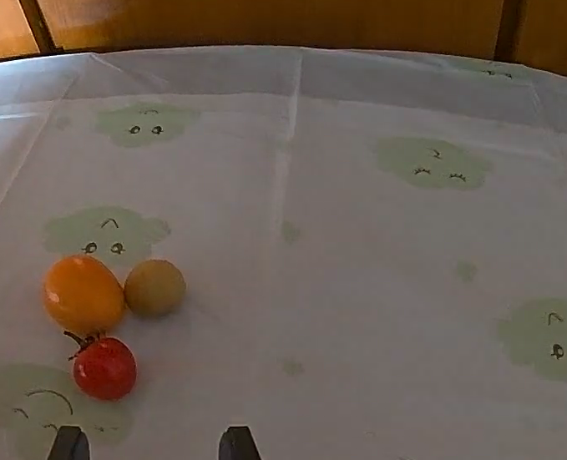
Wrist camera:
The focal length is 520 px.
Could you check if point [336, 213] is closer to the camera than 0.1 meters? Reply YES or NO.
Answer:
NO.
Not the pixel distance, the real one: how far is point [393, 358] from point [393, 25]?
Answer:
The distance is about 0.26 meters.
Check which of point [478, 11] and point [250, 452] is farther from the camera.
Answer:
Point [478, 11], by depth.
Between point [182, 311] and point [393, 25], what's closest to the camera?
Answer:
Going with point [182, 311].
